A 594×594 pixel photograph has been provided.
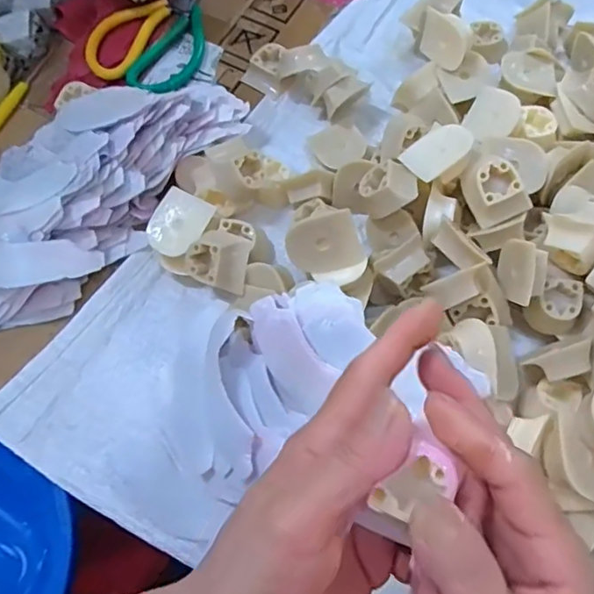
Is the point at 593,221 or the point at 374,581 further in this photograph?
the point at 593,221

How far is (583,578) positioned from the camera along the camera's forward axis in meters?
0.204

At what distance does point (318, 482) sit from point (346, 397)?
3.9cm

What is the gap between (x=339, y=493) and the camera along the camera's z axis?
19.7 cm

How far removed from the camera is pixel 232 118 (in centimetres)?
45.9

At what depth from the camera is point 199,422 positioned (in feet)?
1.311

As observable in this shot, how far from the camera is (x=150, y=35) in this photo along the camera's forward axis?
0.541m

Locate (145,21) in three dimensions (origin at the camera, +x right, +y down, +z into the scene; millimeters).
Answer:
(-145, -266, 540)

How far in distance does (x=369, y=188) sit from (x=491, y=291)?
0.379 feet

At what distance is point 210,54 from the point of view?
0.534 m

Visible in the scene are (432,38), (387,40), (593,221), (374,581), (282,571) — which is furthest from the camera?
(387,40)

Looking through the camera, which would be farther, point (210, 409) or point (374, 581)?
point (210, 409)

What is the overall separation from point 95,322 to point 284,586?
0.300m

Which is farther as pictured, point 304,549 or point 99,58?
point 99,58

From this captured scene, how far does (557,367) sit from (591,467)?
2.53 inches

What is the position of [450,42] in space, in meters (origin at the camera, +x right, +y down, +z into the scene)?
(0.127, -0.210, 0.441)

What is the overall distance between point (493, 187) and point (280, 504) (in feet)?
0.929

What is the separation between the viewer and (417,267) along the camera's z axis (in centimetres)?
39.6

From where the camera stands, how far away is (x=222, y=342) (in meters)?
0.406

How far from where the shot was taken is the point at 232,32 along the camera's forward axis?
541 mm

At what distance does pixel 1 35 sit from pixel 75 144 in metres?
0.168

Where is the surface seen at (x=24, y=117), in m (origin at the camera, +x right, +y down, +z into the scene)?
(-0.253, -0.169, 0.540)

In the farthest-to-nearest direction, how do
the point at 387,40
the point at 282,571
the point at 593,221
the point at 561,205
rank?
the point at 387,40 > the point at 561,205 > the point at 593,221 > the point at 282,571
